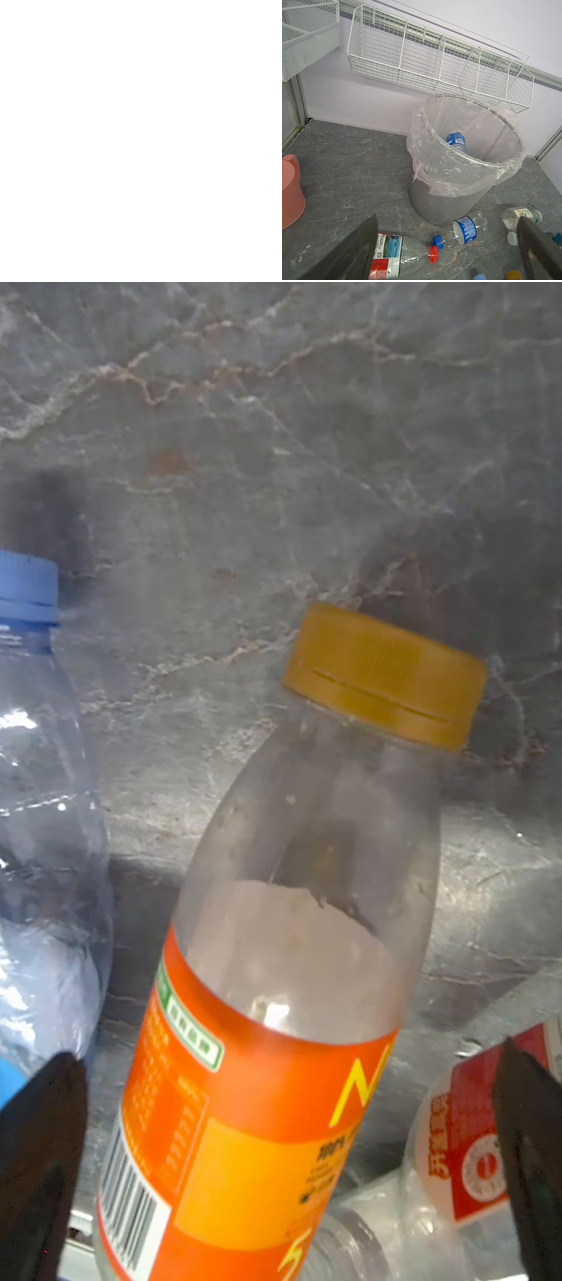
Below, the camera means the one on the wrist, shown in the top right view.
In the end effector's frame, the red-labelled bottle @ [396, 256]'s up/down displacement from the approach line is 277 mm down.
The grey bin @ [449, 206] has a depth from the camera of 391 mm.
The red-labelled bottle @ [396, 256] has a depth from the camera of 338 mm.
I need to move sideways to line up with the red-labelled bottle @ [396, 256], and the move is 100 mm left.
The horizontal offset in the image from the tool tip to the grey bin @ [449, 206] is 19 mm right.
